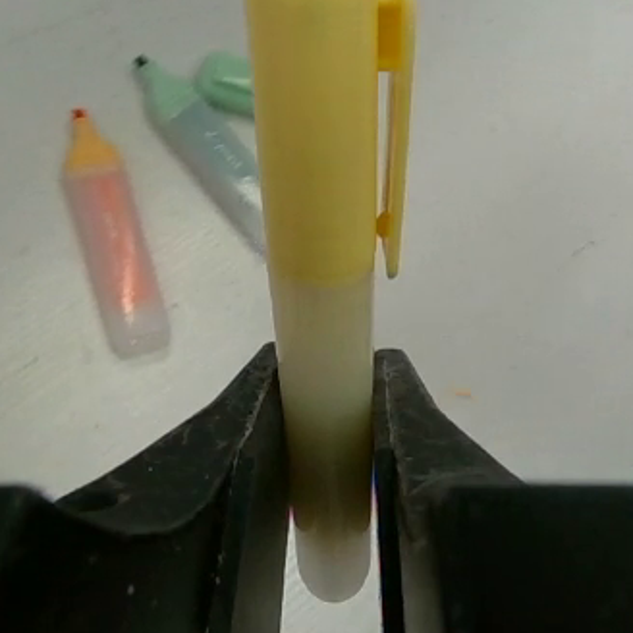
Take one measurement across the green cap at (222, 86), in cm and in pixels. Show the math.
Actual size: about 2.5 cm
Opposite edges: (222, 53), (222, 109)
Size in pixels = 109 - 53 = 56 px
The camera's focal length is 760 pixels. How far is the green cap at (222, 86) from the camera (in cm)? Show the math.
Distance = focal length * actual size / size in pixels = 760 * 2.5 / 56 = 33.9 cm
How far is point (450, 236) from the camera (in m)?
0.380
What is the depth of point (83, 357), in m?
0.300
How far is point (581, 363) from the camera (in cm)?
39.5
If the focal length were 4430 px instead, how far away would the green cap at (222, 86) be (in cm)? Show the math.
Distance = focal length * actual size / size in pixels = 4430 * 2.5 / 56 = 197.8 cm
